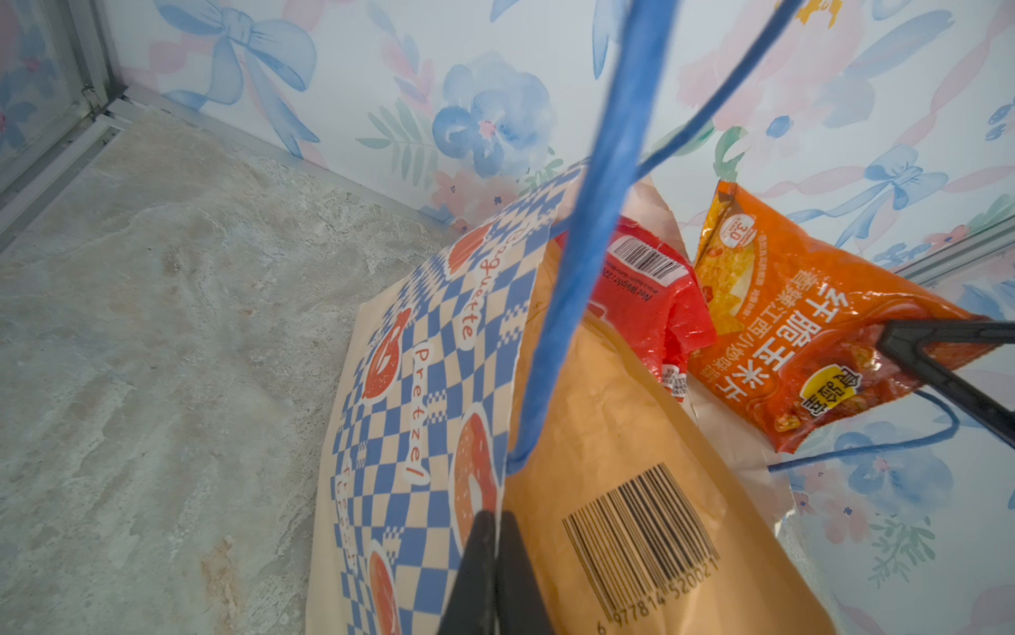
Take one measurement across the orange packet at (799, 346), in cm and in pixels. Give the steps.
Real size ≈ 12.2 cm
Endpoints: (756, 426), (849, 254)
Size in pixels = √((849 - 756)² + (426 - 254)²) = 196 px
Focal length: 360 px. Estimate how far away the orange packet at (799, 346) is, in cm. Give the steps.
Depth = focal length × real size / size in pixels = 360 × 12.2 / 196 = 22.4 cm
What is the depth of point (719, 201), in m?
0.272
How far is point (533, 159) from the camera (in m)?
0.480
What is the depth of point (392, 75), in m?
0.400
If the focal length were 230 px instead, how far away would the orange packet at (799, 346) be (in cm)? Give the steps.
Depth = focal length × real size / size in pixels = 230 × 12.2 / 196 = 14.3 cm
